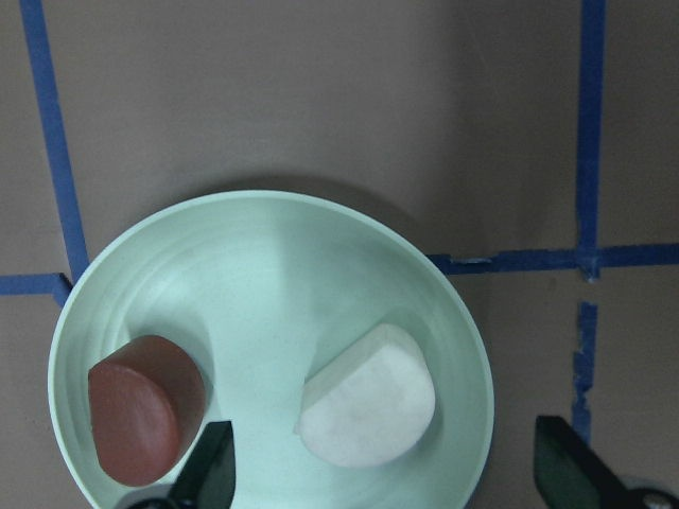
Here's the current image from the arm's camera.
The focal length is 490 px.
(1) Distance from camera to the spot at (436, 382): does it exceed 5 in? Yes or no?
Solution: yes
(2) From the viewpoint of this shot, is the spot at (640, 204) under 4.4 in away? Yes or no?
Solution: no
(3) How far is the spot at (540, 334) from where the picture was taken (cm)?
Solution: 23.7 cm
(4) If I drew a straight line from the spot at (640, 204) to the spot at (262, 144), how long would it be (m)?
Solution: 0.172 m
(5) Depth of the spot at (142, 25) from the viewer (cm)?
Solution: 21.2 cm
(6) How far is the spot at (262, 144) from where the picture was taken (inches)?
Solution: 8.7 in
